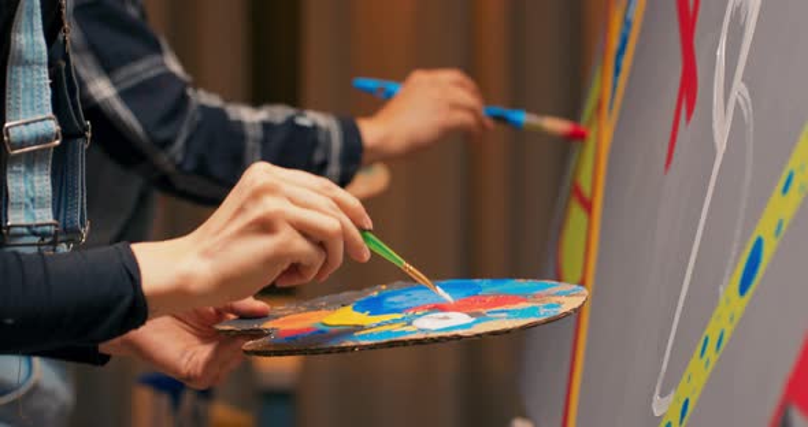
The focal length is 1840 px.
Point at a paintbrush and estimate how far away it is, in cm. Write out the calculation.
Location: (490, 112)
Endpoints: (354, 82), (586, 134)
Span in pixels = √((586 − 354)² + (134 − 82)²) = 238 px
Actual span ≈ 23.1 cm
Depth = focal length × actual span / span in pixels = 1840 × 23.1 / 238 = 178.6 cm
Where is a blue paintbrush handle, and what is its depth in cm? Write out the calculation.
Location: (395, 86)
Endpoints: (354, 81), (523, 119)
Span in pixels = √((523 − 354)² + (119 − 81)²) = 173 px
Actual span ≈ 17.8 cm
Depth = focal length × actual span / span in pixels = 1840 × 17.8 / 173 = 189.3 cm
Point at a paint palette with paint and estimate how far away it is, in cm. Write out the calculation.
Location: (406, 315)
Endpoints: (222, 331), (586, 296)
Span in pixels = √((586 − 222)² + (331 − 296)²) = 366 px
Actual span ≈ 24.8 cm
Depth = focal length × actual span / span in pixels = 1840 × 24.8 / 366 = 124.7 cm
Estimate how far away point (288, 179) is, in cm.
119.4
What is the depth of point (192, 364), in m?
1.436
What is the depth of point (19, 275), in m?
1.165
